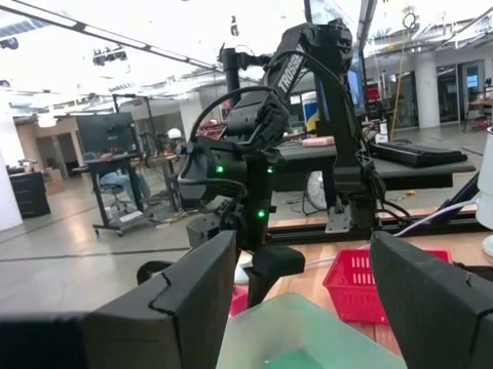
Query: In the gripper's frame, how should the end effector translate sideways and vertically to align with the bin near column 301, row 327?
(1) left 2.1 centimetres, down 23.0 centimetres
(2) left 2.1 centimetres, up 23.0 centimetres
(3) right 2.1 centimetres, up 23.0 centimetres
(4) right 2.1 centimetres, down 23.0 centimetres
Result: 4
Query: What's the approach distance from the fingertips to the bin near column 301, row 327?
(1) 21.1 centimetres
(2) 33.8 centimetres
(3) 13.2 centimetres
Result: 1
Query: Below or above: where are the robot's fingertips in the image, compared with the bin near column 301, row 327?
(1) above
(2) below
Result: 1
